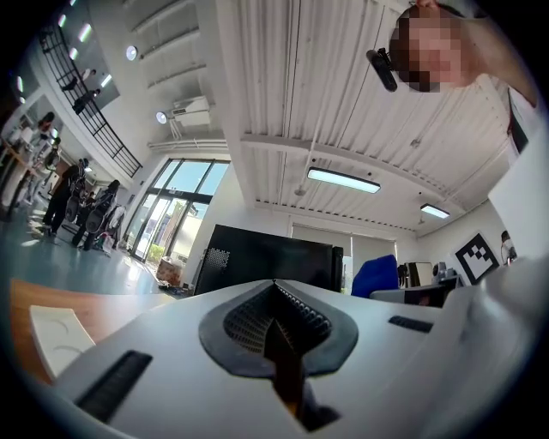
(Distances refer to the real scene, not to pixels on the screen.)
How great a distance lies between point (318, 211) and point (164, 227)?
496.5 cm

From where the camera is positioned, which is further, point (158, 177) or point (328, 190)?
point (158, 177)

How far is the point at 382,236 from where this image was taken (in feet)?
11.541

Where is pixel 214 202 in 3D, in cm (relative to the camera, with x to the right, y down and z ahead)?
(-175.3, -43.4, 364.0)

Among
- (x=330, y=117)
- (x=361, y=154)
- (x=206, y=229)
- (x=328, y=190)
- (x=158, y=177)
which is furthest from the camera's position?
(x=158, y=177)

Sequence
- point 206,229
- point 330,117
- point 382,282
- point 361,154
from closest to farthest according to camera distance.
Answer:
point 382,282, point 330,117, point 361,154, point 206,229

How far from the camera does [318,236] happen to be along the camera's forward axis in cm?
357.0

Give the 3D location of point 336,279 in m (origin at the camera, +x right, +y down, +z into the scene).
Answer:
(0.171, 0.169, 0.311)

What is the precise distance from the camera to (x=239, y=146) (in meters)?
1.728

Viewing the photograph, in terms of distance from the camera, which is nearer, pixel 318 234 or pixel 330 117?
pixel 330 117

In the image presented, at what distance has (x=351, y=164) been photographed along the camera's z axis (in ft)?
5.693

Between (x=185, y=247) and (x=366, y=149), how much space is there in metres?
4.844

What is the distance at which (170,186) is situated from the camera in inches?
170.13

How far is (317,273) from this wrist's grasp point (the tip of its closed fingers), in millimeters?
254

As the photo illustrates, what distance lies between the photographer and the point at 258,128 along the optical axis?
167.7 centimetres

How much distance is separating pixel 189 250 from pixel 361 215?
5084 mm

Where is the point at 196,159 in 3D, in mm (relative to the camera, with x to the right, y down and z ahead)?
(-3315, -2502, 4909)

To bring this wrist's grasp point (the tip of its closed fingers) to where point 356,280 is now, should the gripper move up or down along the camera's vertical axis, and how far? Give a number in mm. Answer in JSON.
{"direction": "down", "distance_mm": 54}

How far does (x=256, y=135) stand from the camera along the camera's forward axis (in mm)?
1737

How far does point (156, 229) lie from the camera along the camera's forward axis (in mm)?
3570

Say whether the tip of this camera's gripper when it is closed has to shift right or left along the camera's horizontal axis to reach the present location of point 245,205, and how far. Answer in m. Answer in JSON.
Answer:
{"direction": "left", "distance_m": 0.744}

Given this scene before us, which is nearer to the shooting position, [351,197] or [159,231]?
[351,197]

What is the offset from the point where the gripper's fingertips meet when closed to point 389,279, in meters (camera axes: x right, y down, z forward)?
(0.164, 0.039, 0.035)

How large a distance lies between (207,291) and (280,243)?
239 mm

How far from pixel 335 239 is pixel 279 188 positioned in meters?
2.241

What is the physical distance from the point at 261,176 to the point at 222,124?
1.331 meters

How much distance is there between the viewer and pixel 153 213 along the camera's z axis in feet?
12.481
